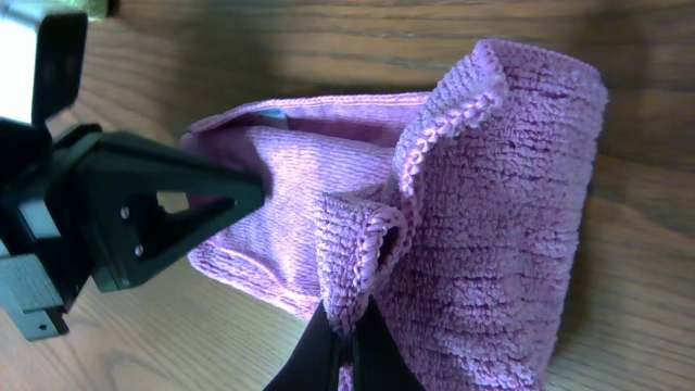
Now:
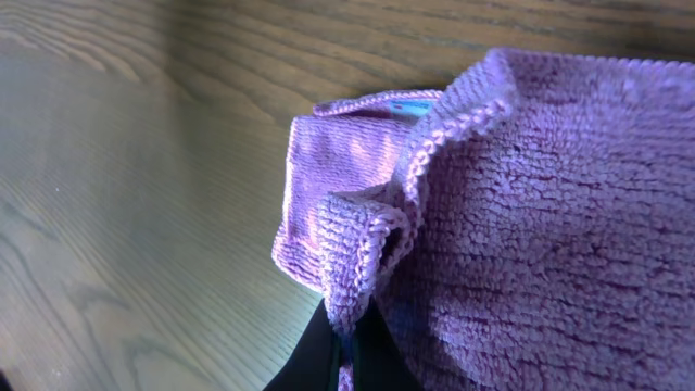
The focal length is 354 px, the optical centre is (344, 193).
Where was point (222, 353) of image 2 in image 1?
[174, 352]
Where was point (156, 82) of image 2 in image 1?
[89, 120]
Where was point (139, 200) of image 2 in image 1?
hidden
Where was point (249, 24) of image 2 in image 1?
[149, 58]
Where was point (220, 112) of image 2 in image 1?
hidden
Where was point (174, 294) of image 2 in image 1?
[131, 308]
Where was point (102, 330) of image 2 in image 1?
[83, 350]
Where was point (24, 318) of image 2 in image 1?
[21, 352]
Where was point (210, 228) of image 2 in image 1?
hidden
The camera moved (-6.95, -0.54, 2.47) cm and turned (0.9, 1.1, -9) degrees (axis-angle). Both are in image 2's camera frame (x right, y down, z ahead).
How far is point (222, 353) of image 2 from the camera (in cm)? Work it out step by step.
In image 1: (174, 352)
Lens distortion: small
With the camera's turn undone = (174, 352) rotated by (-0.9, -1.1, 9) degrees = (141, 331)
Shift in x = 141 - 222 = -81 px
Pixels from centre = 141 - 344 = -203 px
Depth = (focal length · move right - pixels from centre · move ahead) / shift = (354 · (-6.95) - (-203) · 2.47) / (-81) = (-2460.3 - (-501.41)) / (-81) = -1958.89 / (-81) = 24.2 cm
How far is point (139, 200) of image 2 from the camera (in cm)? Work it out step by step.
In image 1: hidden, so can't triangulate
Estimated depth ≈ 29.2 cm
